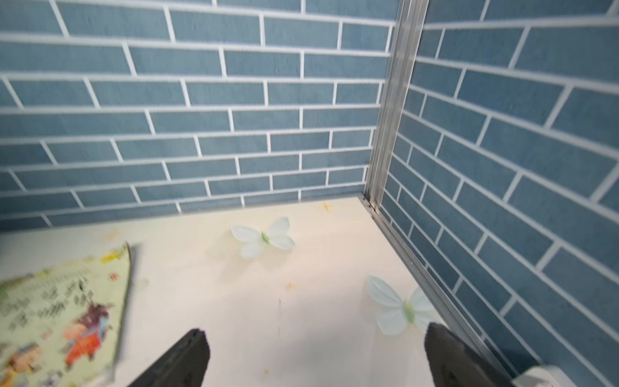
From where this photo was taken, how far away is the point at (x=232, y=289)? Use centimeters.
30.1 centimeters
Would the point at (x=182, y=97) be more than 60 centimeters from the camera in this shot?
No
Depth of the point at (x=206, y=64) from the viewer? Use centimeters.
36.2 centimeters
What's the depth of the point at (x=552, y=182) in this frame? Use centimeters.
22.3 centimeters
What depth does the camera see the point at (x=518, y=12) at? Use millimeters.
237 millimeters
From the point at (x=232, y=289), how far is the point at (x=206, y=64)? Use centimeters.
31.4 centimeters
